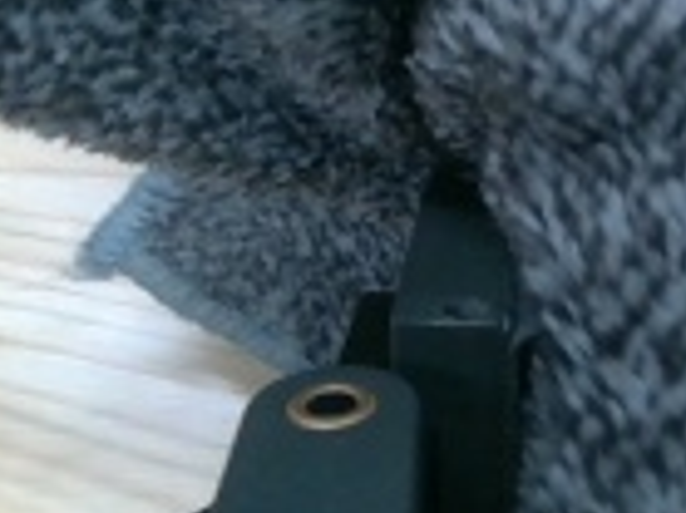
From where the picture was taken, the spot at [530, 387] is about 7.8 cm away.
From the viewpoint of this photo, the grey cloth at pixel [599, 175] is 7.6 cm away.
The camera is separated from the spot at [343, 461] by 6.8 cm.
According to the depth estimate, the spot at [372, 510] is 6.3 cm from the camera.
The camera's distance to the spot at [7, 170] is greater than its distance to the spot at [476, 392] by 10.4 cm.
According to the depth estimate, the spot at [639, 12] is 7.4 cm from the camera.
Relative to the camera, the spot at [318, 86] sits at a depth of 8.9 cm.
